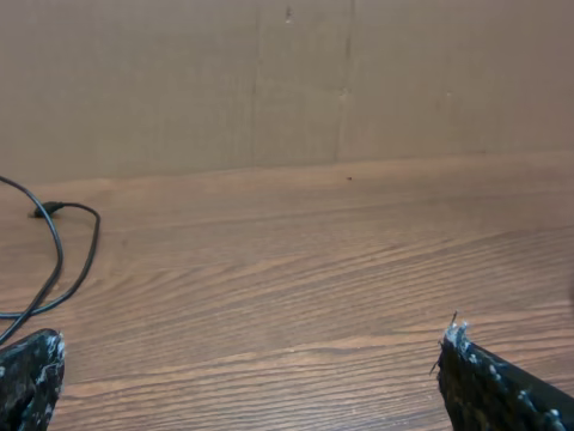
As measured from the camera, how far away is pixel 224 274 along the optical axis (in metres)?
0.391

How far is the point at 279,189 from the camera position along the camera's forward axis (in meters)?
0.574

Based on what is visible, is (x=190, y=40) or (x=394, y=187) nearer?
(x=190, y=40)

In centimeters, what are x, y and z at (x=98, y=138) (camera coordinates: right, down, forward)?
(-27.6, -11.3, 54.7)

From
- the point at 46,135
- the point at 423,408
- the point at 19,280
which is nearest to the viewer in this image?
the point at 423,408

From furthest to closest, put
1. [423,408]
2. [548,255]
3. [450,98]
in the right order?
[450,98] → [548,255] → [423,408]

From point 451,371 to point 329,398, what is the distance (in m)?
0.210

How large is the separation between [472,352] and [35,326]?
34.7 cm

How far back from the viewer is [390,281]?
0.401 metres

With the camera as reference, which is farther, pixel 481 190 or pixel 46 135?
pixel 481 190

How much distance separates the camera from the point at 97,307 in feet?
1.109

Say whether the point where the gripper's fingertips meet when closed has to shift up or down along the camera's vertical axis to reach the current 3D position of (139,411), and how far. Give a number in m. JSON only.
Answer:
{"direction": "down", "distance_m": 0.100}

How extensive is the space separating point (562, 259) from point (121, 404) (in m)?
0.475

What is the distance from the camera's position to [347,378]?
295mm

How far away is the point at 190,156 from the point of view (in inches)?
23.63

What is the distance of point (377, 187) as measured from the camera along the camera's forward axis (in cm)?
59.8

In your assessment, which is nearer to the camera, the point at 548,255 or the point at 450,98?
the point at 548,255

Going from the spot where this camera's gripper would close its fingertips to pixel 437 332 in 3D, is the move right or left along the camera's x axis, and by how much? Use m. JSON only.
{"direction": "right", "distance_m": 0.137}

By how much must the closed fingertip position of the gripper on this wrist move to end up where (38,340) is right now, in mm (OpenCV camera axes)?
(-47, -6, -13)

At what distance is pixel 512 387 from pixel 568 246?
19.97 inches

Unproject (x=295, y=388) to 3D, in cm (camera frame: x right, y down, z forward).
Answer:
(0.6, 12.6, 28.4)

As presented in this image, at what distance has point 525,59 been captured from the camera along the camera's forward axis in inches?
27.53

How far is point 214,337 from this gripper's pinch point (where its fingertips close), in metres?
0.239

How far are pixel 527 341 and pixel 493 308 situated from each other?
4.2cm

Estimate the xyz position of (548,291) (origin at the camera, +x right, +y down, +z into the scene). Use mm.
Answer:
(260, 76, 406)

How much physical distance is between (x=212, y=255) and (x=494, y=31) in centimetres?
59.3

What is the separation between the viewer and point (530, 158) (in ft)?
2.453
